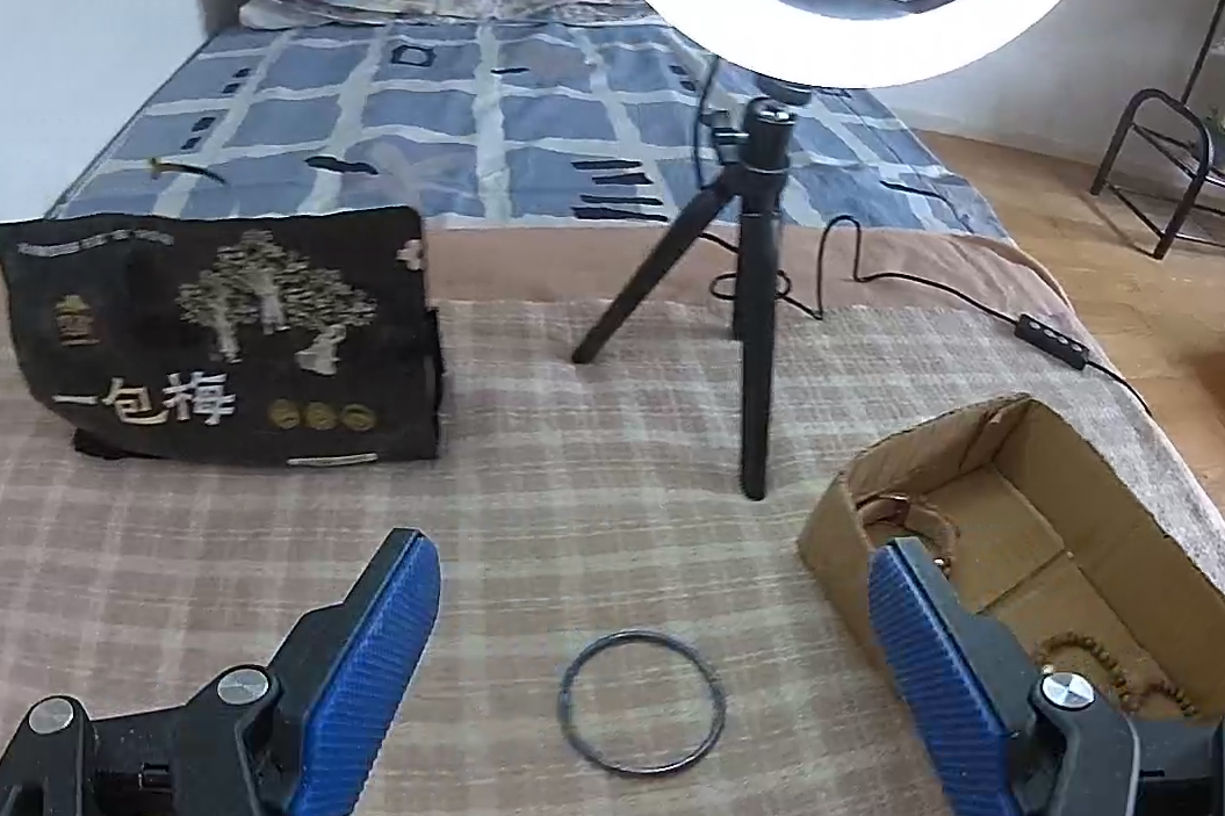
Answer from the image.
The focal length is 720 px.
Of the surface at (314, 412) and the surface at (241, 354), the surface at (241, 354) is higher.
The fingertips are 7 inches off the table.
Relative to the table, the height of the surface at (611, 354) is 0 inches.
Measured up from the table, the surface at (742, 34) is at 9 inches.
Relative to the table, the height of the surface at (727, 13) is 9 inches.
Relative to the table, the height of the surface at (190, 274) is 5 inches.
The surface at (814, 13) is 9 inches above the table.
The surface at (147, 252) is 5 inches above the table.
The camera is 12 inches above the table.
